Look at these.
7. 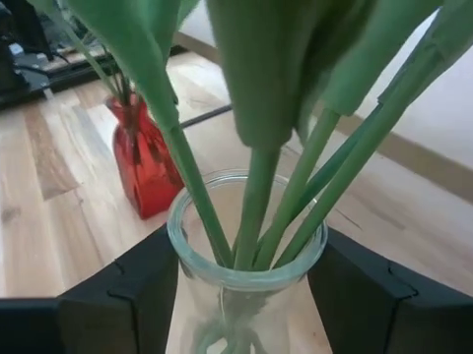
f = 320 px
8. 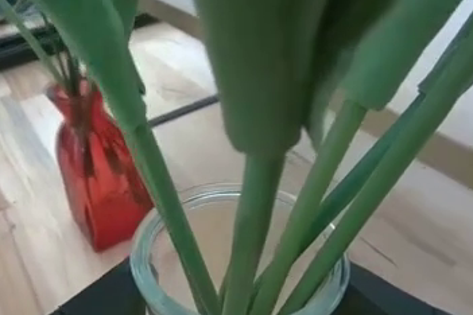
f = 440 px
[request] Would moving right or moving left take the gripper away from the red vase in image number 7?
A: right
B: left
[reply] A
